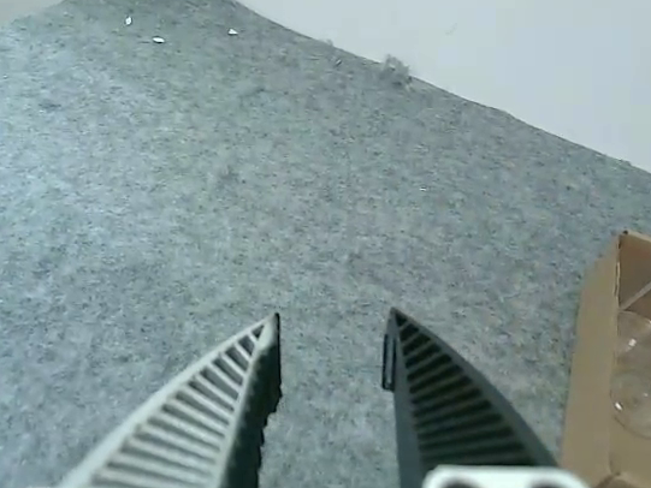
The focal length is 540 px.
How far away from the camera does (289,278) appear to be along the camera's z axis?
0.294 meters

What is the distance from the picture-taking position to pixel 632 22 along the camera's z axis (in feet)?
1.327

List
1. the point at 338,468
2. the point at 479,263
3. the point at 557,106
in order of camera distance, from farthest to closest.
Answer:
the point at 557,106 → the point at 479,263 → the point at 338,468

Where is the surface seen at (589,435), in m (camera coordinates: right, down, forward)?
(0.115, 0.084, 0.235)

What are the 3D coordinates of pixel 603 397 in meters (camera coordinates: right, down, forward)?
(0.122, 0.068, 0.236)

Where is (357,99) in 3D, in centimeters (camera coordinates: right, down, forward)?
(2.5, -11.1, 41.5)

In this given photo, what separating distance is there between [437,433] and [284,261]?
0.691 ft

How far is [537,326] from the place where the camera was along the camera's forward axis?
0.303 meters

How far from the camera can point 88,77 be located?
1.267ft

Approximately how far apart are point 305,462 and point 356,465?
0.023 m

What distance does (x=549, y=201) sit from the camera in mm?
368

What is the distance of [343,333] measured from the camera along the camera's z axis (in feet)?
0.908

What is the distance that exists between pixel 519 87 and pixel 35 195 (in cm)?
39.0

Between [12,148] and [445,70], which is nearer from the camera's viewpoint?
[12,148]

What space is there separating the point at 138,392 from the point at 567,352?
0.222 metres

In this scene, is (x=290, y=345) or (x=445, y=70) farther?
(x=445, y=70)

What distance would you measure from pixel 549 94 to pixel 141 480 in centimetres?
47.6

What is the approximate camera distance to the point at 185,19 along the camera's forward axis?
1.489ft

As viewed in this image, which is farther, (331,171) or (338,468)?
(331,171)

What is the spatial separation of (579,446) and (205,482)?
0.212 metres

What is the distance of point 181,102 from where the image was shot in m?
0.380

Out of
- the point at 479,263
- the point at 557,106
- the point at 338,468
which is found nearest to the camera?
the point at 338,468

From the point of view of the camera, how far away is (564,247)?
1.131 ft
